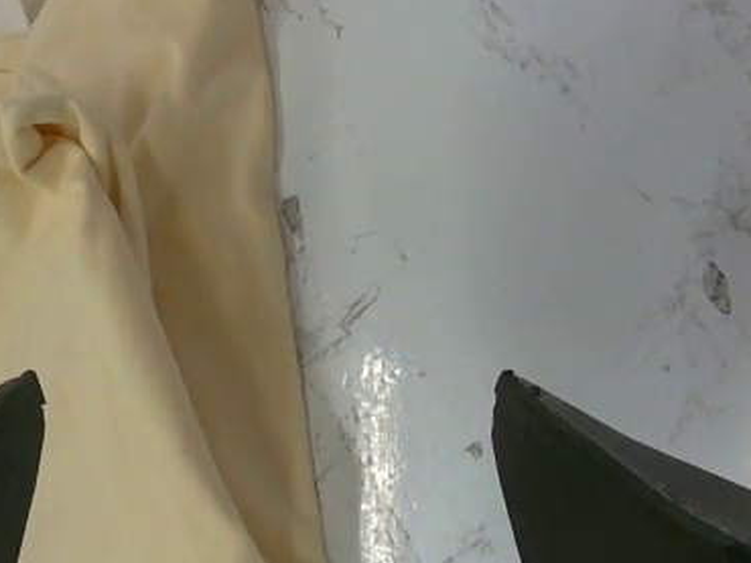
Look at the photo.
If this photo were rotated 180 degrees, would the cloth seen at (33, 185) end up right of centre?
Yes

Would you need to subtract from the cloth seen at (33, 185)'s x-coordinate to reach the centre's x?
No

